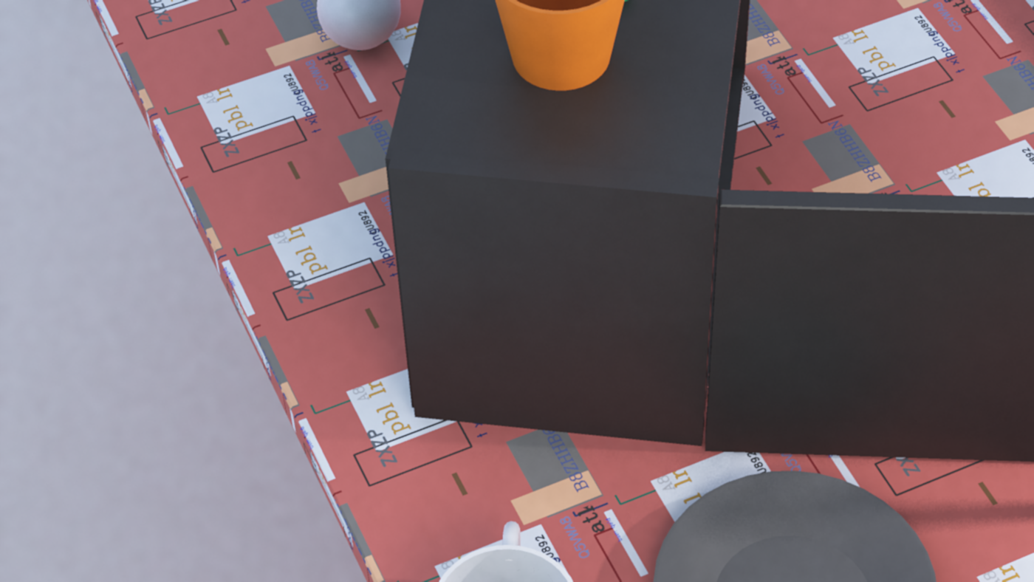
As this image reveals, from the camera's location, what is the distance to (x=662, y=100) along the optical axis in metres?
1.452

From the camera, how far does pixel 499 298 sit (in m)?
1.505

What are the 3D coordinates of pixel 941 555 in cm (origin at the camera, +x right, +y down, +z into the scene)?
(28.3, 17.7, 153.9)

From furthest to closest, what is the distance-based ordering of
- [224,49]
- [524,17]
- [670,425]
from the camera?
[224,49] > [670,425] > [524,17]

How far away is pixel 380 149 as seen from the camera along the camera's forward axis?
5.858 ft

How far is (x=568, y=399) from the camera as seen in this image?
1581 mm

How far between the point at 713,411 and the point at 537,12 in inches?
12.70

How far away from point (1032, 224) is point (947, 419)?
0.667 feet

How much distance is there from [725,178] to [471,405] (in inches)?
11.16

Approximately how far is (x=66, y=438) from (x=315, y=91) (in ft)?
2.636

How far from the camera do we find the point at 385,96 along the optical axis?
182.1 cm

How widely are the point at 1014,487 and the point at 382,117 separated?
57.0 cm

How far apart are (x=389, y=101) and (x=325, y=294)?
19.9cm

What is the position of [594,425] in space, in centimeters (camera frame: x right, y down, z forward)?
(5.4, 9.3, 159.9)

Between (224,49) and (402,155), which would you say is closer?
(402,155)

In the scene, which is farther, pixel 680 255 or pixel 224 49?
pixel 224 49

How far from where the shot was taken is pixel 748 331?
1.488 metres

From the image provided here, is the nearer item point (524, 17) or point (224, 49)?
point (524, 17)

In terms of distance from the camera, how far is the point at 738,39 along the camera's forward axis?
1784 millimetres

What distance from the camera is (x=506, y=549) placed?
1.450 meters

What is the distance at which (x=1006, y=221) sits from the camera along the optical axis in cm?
139.0

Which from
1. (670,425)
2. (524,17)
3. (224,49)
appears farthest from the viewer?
(224,49)

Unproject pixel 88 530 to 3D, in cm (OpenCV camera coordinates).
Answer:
(-44.8, 25.1, 241.3)
